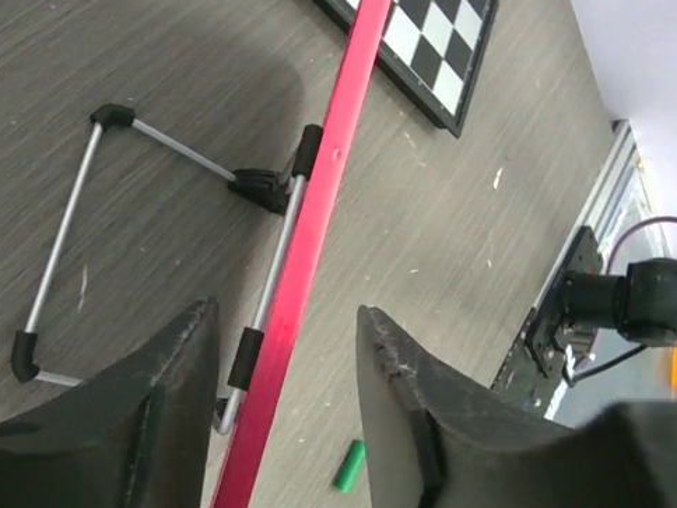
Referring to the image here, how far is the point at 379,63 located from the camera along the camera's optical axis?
489 millimetres

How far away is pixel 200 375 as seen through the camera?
0.115m

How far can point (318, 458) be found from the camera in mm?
461

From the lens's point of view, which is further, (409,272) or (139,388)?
(409,272)

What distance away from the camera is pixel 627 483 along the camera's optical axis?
35 millimetres

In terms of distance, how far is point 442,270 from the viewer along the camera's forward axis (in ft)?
1.876

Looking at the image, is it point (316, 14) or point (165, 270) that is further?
point (316, 14)

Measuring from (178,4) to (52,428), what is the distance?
0.351m

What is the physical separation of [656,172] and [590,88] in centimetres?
20.5

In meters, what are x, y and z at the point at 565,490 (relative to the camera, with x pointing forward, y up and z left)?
(0.043, -0.016, -0.015)

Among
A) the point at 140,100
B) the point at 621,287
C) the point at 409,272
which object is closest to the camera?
the point at 140,100

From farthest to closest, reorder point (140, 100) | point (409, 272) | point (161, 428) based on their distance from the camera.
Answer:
point (409, 272) > point (140, 100) > point (161, 428)

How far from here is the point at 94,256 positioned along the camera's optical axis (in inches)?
13.05

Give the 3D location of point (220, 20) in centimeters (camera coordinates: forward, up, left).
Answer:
(38.9, 15.4, 7.8)

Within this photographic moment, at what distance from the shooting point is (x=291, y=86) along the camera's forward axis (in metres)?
0.434

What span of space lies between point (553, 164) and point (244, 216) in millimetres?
459

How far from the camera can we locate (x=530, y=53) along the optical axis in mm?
689

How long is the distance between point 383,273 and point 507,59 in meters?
0.298

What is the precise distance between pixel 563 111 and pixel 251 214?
49.5cm

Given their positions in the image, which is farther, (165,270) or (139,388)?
(165,270)

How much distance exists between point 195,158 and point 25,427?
1.040 feet

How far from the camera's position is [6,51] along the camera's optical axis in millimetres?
295

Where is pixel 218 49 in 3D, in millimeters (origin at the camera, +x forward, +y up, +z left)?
(388, 134, 79)
